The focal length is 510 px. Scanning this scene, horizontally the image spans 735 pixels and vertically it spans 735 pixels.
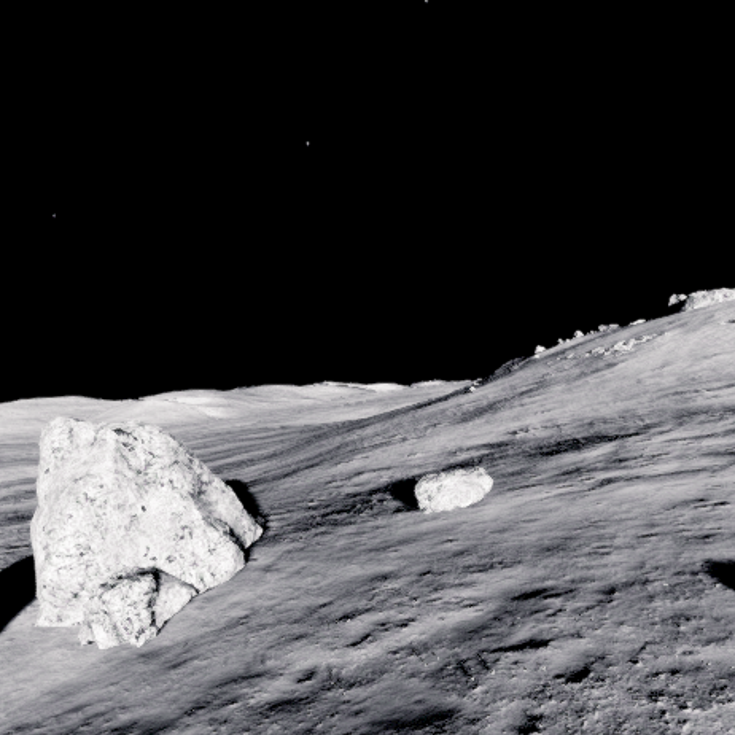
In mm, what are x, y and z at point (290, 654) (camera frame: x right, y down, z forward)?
(-1541, 5742, 9598)

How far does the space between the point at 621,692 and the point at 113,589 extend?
37.0 feet

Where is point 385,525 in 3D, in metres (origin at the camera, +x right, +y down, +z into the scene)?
(0.60, 5.49, 16.99)

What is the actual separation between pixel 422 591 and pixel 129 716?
248 inches

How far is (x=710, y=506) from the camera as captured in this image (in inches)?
519

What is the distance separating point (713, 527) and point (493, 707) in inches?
321

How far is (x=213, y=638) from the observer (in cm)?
1147

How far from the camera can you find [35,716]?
9964mm

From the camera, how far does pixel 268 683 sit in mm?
8759

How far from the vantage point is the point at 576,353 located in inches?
2318

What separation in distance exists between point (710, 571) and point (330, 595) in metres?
8.02

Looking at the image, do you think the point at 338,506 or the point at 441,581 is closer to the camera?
the point at 441,581

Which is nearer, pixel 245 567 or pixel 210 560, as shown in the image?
pixel 210 560

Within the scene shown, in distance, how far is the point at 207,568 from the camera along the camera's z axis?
14.0 meters

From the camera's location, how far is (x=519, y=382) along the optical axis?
53.5 metres

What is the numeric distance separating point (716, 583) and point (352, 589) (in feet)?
24.5

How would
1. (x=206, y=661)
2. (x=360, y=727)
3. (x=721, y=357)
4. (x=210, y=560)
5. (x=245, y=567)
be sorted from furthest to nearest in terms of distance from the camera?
1. (x=721, y=357)
2. (x=245, y=567)
3. (x=210, y=560)
4. (x=206, y=661)
5. (x=360, y=727)

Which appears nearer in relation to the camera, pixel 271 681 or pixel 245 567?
pixel 271 681

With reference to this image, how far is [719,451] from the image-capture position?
1836 cm

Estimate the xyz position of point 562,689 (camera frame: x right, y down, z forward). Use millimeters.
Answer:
(2696, 4507, 6822)

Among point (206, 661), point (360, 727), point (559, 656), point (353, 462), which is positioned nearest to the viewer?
point (360, 727)

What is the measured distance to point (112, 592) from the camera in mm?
12018

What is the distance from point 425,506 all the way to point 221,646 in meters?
8.53
